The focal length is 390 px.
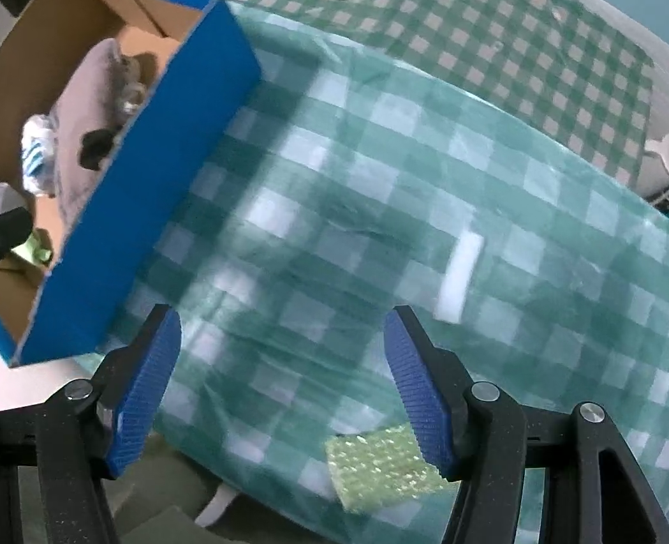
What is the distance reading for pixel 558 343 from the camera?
28.5cm

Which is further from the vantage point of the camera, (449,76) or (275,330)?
(449,76)

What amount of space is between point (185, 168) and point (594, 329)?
14.57 inches

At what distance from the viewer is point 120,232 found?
25.3 cm

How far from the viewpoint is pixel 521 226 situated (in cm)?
29.3

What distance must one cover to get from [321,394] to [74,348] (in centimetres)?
20.8

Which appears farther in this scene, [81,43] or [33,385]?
[33,385]

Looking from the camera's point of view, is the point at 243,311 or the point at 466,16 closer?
the point at 243,311

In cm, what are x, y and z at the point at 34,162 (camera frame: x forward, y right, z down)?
(27.9, -27.9, -9.4)

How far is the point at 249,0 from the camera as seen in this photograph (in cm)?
68.5

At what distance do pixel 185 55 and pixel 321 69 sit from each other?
5.43 inches

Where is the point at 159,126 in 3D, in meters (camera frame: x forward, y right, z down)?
(0.229, -0.115, -0.095)

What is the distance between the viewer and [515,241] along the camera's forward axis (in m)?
0.293

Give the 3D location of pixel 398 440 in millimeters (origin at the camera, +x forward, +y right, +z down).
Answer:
(280, 52, 129)

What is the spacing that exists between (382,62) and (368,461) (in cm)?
32.8

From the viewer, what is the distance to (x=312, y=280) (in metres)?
0.304

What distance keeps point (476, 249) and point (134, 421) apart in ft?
0.857

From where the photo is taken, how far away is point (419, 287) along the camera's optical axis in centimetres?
29.8

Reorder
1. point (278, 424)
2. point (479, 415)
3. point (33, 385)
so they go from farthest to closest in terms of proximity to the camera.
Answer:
point (33, 385) > point (278, 424) > point (479, 415)

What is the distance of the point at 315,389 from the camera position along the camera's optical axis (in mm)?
300

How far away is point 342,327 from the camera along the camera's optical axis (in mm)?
300

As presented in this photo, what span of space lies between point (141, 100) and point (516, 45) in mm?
701

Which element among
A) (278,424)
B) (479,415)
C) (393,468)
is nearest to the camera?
(479,415)
